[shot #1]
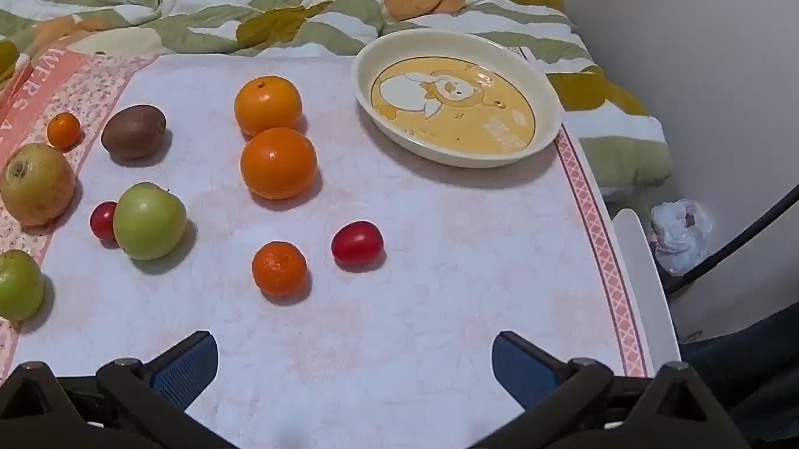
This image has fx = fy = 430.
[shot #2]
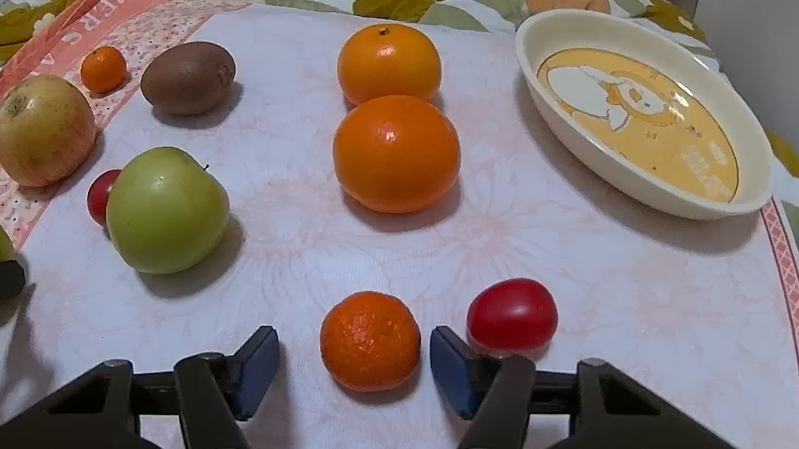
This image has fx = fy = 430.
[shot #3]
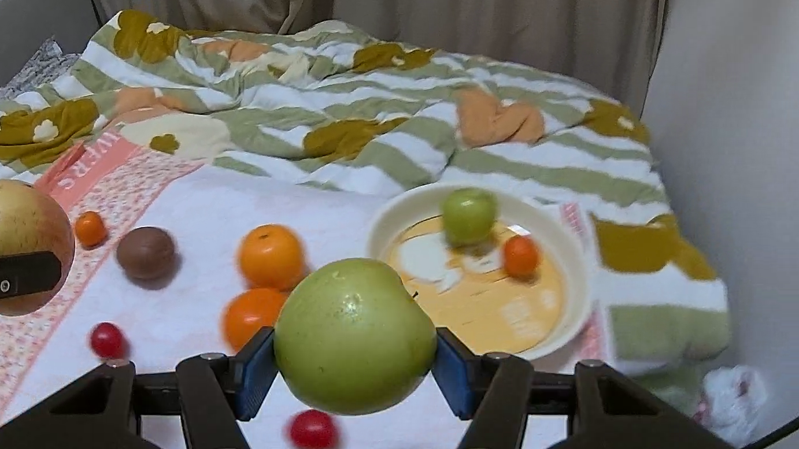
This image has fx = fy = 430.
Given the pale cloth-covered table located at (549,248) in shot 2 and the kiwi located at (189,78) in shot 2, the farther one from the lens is the kiwi.
